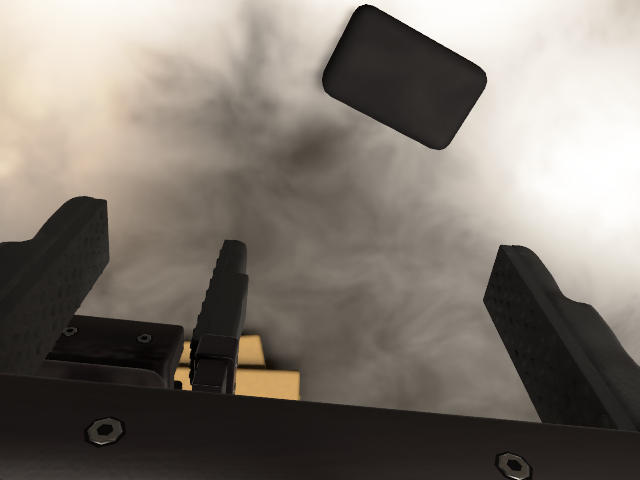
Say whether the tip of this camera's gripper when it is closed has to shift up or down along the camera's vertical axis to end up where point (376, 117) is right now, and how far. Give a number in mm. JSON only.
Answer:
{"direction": "up", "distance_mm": 70}

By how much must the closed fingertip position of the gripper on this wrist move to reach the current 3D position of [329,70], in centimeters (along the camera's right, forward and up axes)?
(1.0, 13.2, 9.2)

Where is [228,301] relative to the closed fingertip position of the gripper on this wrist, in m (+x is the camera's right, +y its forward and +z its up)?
(-0.029, 0.042, -0.019)

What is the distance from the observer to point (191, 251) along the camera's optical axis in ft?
1.221

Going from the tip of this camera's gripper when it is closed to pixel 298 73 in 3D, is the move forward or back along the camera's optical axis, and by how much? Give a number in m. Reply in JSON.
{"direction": "forward", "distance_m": 0.158}

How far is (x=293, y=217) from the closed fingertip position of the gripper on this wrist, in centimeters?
19.9

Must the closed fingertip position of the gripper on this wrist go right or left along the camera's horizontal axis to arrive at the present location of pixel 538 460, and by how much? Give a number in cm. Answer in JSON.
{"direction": "right", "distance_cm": 3.3}

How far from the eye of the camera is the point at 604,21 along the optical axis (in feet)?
1.017

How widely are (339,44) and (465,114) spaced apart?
7.7 centimetres

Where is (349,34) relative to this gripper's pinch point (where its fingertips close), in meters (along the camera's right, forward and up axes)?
(0.020, 0.123, 0.108)

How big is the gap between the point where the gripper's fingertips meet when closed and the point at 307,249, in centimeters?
20.8

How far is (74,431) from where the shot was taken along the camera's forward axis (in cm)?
6.7

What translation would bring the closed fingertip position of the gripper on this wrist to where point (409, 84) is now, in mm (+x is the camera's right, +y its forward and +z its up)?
(51, 131, 85)

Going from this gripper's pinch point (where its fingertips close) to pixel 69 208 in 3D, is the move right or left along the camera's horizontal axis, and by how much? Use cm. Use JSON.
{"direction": "left", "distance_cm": 6.0}

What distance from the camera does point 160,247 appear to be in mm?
371

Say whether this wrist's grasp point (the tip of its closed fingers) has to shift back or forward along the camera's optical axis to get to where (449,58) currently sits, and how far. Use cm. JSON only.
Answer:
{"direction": "forward", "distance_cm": 12.7}

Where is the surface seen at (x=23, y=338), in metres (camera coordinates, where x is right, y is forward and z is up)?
(-0.059, 0.112, -0.020)

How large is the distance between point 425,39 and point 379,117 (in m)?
0.045

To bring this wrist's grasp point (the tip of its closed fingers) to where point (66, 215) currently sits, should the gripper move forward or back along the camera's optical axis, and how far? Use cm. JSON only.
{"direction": "back", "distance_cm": 2.2}

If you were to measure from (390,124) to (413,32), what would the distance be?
4.8 centimetres
